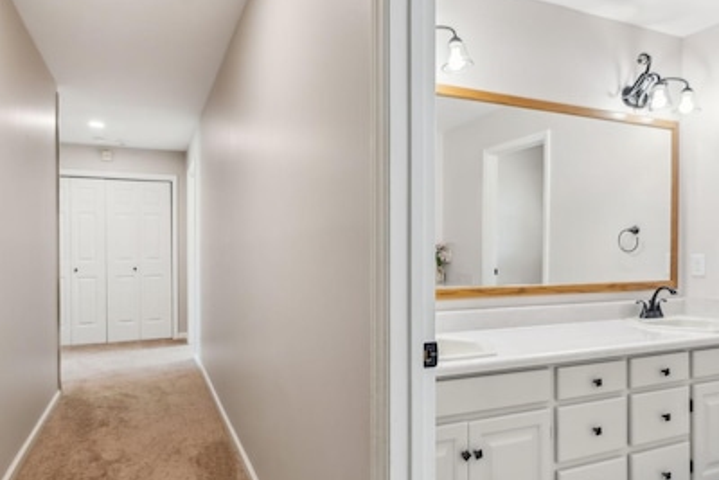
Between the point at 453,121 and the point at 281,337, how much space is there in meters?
1.26

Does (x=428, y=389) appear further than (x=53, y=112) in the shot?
No

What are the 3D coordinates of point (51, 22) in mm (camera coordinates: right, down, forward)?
(-1746, -1232, 2875)

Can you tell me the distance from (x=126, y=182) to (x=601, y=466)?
5.93m

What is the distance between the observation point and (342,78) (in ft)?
4.41

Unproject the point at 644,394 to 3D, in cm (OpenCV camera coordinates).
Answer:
(113, 61, 200)

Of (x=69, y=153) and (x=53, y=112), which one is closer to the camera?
(x=53, y=112)

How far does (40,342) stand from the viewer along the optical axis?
3.16m

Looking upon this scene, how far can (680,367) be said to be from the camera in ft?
6.82

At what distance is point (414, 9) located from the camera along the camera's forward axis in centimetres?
111

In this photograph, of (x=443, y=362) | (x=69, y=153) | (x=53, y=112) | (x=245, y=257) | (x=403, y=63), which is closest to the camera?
(x=403, y=63)

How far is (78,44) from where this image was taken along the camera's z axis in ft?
10.4

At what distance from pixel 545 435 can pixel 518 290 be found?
2.62ft

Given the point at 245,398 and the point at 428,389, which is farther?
the point at 245,398

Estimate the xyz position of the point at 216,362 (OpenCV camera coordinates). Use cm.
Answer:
(-108, 92, 380)

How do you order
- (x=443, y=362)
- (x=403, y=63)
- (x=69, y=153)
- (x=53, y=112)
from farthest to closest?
(x=69, y=153)
(x=53, y=112)
(x=443, y=362)
(x=403, y=63)

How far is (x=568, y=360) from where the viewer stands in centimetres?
182

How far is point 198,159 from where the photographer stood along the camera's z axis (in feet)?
16.0

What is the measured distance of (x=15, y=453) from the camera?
2.54 m

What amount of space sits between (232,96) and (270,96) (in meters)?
1.05

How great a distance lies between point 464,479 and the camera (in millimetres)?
1690

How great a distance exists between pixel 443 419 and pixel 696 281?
206 centimetres

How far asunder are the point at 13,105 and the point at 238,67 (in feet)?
3.80
